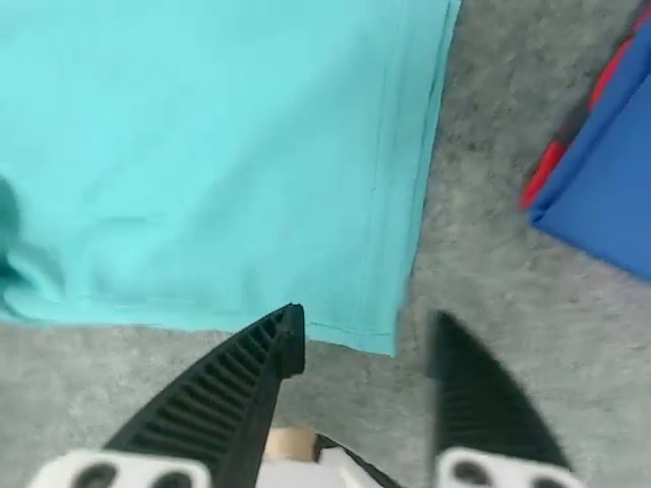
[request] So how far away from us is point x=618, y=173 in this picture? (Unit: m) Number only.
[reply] 0.167
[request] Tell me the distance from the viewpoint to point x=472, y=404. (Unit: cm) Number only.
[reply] 9.2
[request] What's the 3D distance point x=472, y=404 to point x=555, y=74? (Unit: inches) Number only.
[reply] 6.0
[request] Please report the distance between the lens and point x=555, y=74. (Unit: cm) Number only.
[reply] 18.8
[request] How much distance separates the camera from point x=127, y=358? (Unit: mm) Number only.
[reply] 220
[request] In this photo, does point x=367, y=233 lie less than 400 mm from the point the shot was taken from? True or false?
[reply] True.
